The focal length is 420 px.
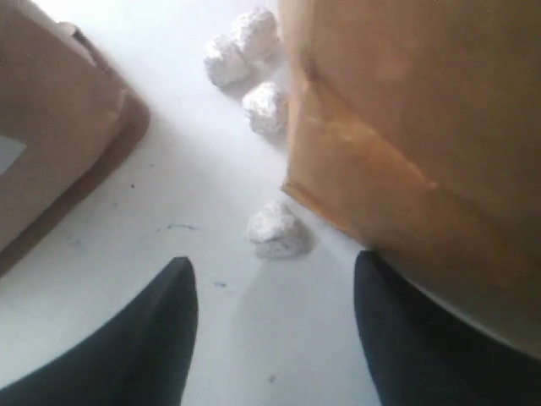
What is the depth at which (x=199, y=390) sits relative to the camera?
0.453 feet

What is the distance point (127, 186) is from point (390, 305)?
0.349 ft

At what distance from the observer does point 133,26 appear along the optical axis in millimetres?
174

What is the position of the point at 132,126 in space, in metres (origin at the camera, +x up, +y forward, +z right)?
(0.022, 0.163, -0.053)

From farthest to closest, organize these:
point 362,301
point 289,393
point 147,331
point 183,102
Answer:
point 183,102 → point 289,393 → point 362,301 → point 147,331

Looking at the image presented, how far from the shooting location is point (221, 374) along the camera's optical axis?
0.139 metres

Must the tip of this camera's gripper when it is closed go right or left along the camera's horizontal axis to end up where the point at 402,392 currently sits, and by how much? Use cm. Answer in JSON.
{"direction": "right", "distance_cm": 2.6}

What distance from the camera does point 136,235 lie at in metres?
0.153

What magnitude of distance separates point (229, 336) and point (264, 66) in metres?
0.099

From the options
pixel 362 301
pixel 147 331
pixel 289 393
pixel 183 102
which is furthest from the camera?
pixel 183 102

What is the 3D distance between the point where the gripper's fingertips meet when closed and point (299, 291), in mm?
25

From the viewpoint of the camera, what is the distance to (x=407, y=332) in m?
0.085

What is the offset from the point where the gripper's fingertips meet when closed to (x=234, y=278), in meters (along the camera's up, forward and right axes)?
(-0.001, 0.025, -0.012)

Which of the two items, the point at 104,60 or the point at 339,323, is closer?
the point at 339,323

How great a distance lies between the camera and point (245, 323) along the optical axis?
0.465ft

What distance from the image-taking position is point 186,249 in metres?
0.150

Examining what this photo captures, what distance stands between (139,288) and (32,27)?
8.9cm

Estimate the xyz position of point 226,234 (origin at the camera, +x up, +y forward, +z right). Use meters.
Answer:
(-0.018, 0.150, -0.015)

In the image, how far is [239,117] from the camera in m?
0.160

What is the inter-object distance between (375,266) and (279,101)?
6.5 cm

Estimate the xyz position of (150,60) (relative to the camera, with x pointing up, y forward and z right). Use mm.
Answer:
(50, 170, -48)

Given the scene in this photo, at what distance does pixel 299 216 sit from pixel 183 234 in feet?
0.139

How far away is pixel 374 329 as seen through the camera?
0.098m

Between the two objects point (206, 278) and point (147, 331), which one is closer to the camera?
point (147, 331)

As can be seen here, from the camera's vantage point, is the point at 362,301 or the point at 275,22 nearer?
the point at 362,301

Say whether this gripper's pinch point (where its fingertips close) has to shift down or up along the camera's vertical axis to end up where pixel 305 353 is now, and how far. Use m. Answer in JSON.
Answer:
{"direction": "down", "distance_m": 0.024}

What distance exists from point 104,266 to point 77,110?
5.6 centimetres
